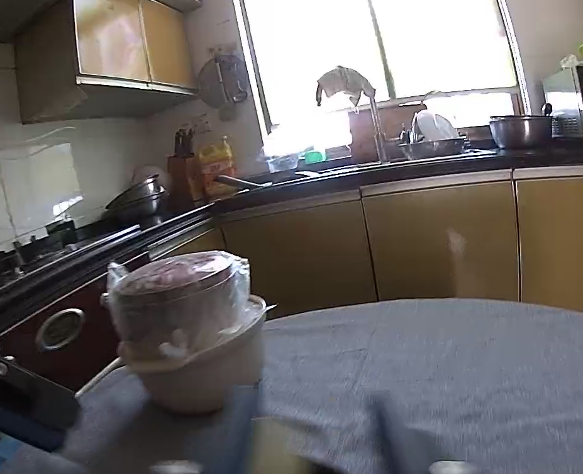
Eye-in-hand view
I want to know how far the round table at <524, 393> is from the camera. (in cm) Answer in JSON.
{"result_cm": 28.8}

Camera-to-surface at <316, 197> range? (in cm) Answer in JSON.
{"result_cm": 104.1}

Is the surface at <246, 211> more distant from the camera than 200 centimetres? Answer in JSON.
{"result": false}

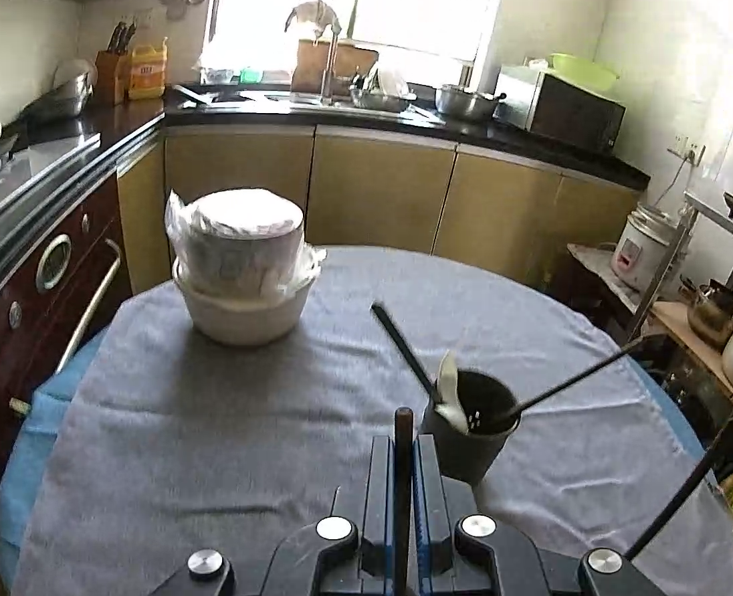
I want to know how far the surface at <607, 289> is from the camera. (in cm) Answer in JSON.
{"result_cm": 113.1}

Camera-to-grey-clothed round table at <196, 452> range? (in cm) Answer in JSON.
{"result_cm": 34.5}

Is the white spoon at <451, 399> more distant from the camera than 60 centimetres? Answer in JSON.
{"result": false}

